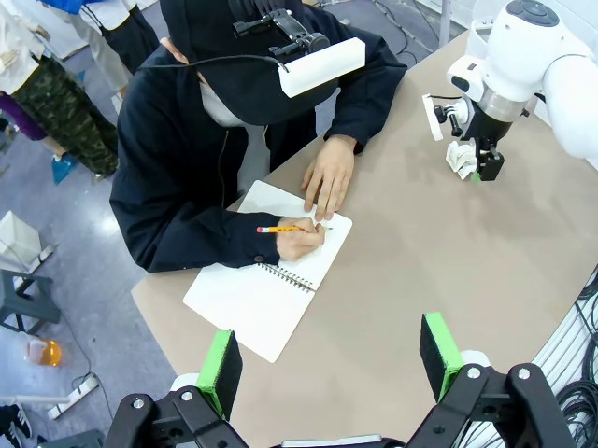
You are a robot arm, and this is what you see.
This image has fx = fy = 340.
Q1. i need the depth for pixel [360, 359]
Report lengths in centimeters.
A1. 51.2 cm

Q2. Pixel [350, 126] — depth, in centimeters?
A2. 60.7 cm

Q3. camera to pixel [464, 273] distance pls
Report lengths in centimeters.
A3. 52.7 cm

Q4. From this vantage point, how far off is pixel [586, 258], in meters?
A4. 0.481 m

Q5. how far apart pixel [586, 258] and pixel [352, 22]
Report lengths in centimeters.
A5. 217.6 cm

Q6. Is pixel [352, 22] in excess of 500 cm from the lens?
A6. no

